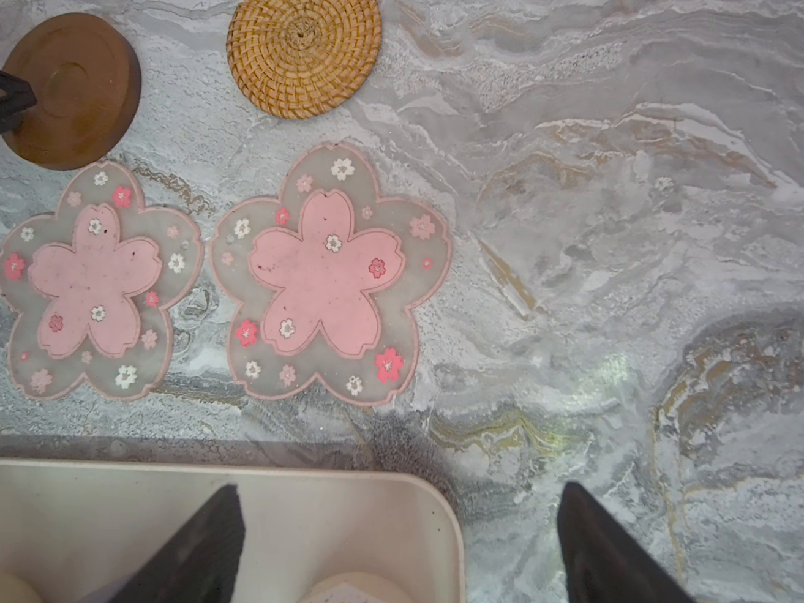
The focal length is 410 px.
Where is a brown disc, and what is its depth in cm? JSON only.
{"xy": [72, 58], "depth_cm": 29.7}
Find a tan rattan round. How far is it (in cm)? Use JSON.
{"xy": [305, 27], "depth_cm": 28.0}
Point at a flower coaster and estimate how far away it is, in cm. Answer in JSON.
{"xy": [97, 267], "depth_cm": 28.0}
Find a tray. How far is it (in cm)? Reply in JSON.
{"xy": [60, 522], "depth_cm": 25.8}
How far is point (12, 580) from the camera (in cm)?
23.4
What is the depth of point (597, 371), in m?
0.23
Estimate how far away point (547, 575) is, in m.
0.22
